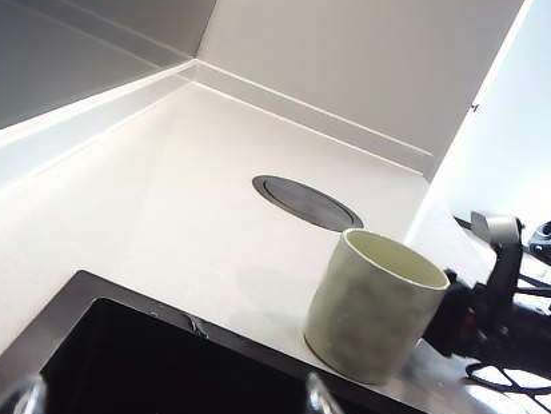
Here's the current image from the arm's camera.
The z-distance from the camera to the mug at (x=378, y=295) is 17.5 in.
